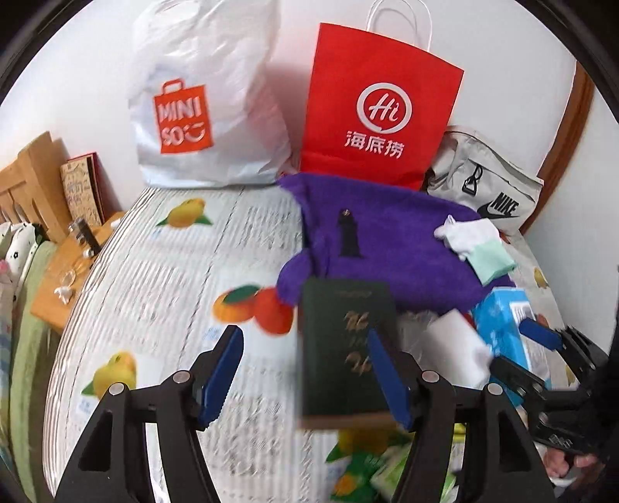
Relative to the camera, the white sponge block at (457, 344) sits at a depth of 7.1 inches.
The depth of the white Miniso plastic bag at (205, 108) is 8.5 inches.
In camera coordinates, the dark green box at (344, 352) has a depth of 6.2 inches.
